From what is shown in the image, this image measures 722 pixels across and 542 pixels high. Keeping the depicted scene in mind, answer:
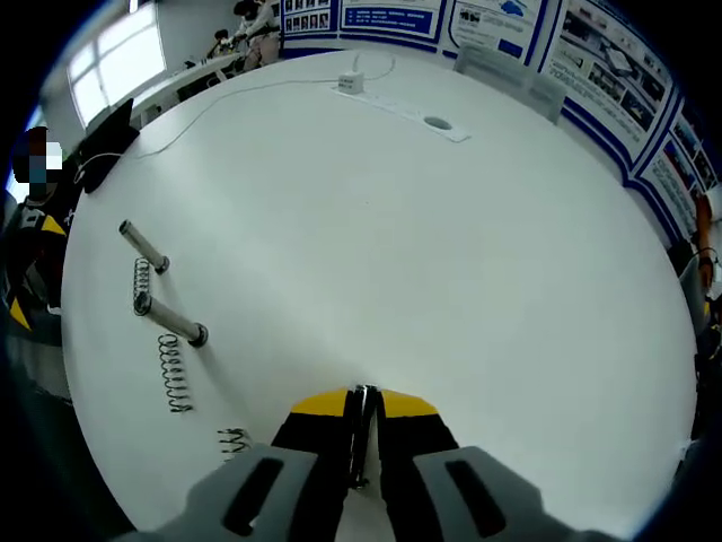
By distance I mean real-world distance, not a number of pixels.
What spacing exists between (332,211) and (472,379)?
6.15 inches

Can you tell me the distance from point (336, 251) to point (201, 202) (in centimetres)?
15.1

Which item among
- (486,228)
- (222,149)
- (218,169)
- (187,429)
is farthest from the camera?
(222,149)

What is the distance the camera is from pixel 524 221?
0.195 metres

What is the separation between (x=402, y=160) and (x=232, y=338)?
21.8 centimetres

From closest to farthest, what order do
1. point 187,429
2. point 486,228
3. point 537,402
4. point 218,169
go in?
point 187,429
point 537,402
point 486,228
point 218,169

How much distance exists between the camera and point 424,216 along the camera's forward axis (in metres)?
0.184

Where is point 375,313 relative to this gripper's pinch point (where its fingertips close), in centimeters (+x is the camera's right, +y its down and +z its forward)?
(0.2, -4.1, 1.9)

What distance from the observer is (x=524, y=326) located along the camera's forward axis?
5.68 inches

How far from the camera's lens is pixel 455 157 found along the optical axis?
0.766 ft

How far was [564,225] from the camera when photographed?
0.204 metres

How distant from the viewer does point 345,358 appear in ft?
0.428

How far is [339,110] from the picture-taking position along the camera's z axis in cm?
27.6

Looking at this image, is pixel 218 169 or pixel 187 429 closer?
pixel 187 429

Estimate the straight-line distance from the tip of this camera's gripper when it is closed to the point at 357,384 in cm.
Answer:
0.9

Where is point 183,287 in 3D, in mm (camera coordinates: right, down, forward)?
(-138, 6, 142)

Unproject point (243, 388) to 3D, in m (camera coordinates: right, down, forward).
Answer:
(-0.072, 0.064, 0.117)

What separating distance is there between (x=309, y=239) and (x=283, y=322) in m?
0.062

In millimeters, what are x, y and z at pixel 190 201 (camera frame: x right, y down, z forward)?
(-177, -79, 183)

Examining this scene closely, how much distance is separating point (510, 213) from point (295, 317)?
0.703ft

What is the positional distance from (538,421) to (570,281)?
0.136 metres

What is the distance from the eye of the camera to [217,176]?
0.200 meters

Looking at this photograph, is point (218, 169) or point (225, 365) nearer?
point (225, 365)

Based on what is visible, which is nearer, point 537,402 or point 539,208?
point 537,402

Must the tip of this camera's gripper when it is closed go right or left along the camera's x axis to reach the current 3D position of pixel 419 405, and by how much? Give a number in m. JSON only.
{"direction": "right", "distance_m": 0.018}

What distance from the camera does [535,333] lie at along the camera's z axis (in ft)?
0.466

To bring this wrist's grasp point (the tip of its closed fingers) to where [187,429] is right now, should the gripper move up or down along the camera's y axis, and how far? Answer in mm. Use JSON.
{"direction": "down", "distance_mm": 35}
